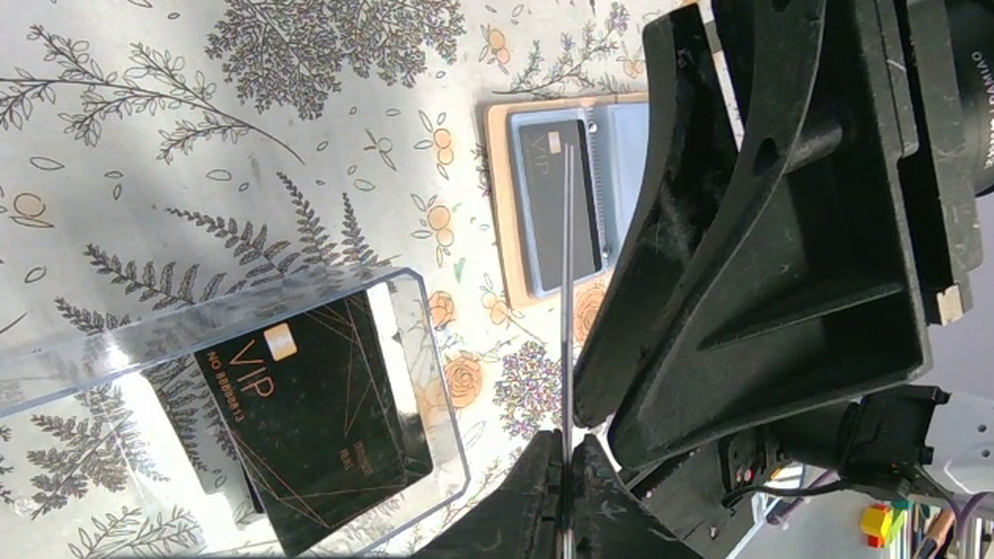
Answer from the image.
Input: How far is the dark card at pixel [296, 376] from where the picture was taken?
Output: 23.3 centimeters
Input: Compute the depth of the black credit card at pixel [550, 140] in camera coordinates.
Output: 36.0 centimeters
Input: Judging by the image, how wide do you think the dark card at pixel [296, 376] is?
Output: 5.7 centimeters
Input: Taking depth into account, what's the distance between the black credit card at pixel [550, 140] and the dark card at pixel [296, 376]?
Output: 19.5 centimeters
